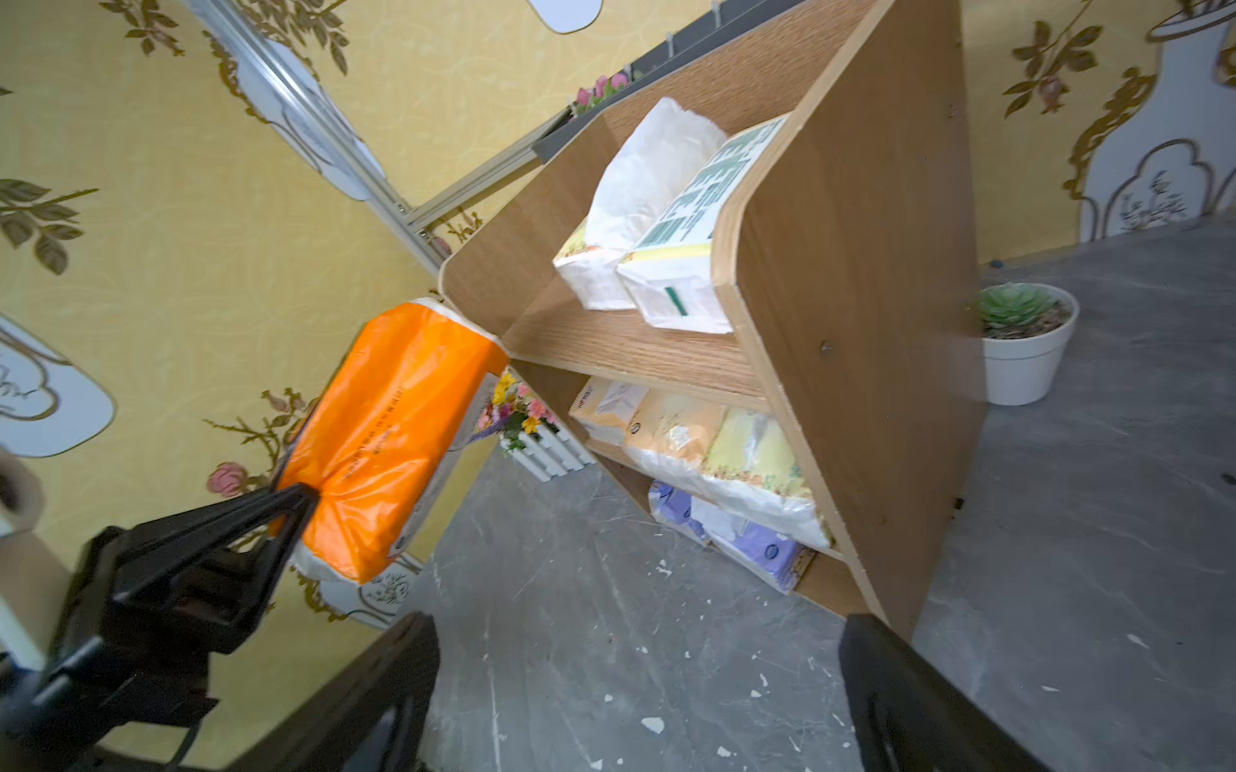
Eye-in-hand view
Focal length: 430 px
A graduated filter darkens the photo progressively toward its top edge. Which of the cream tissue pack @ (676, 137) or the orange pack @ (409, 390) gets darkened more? The cream tissue pack
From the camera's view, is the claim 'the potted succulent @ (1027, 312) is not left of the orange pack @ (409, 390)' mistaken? No
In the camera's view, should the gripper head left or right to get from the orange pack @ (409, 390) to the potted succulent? Right
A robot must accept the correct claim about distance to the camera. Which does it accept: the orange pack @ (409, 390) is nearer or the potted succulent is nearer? The orange pack is nearer
